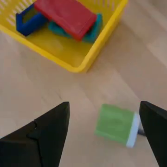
- fingers to the red block at pixel x=66, y=17 forward along the approach axis (meters): 0.086
- pre-approach fingertip alignment for the red block at pixel x=66, y=17 (meters): left: 0.040, then up: 0.065
